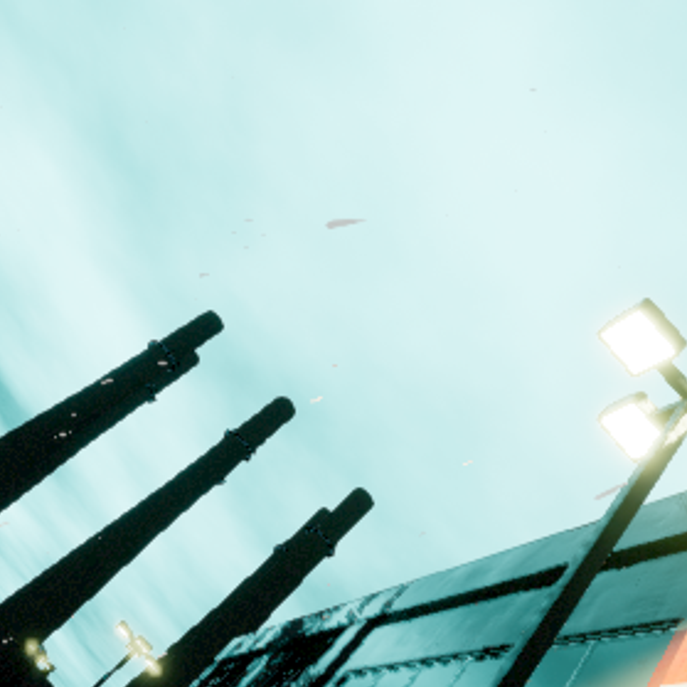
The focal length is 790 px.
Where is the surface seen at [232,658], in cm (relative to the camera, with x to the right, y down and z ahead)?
(-336, 1006, 2540)

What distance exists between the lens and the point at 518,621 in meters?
11.8

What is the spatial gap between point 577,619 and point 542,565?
5.86 ft

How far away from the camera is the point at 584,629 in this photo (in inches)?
396

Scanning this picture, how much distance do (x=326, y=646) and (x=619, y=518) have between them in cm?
1308

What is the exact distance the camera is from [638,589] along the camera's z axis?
32.3ft

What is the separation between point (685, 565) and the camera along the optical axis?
31.1 ft

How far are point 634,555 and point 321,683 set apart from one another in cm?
829

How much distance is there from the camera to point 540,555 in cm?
1264

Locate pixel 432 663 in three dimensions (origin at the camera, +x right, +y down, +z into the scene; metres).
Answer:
(1.56, 5.40, 13.22)

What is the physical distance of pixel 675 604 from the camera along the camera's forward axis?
8.91 metres

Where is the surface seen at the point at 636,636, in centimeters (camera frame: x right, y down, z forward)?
(353, 350, 921)

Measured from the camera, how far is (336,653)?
1682cm

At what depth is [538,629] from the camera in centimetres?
631

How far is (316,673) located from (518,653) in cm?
1155

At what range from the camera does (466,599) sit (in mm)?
13973
